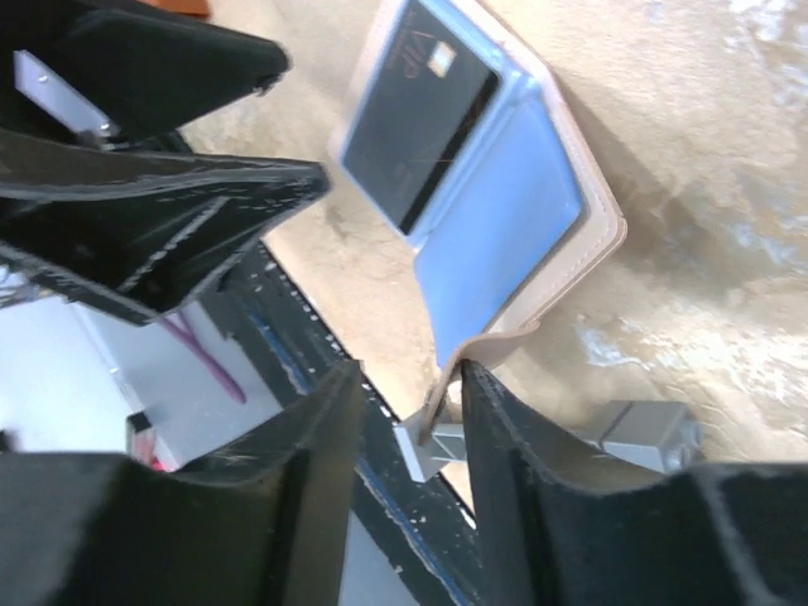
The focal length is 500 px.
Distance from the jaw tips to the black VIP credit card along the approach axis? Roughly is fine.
0.11 m
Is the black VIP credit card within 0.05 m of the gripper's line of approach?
Yes
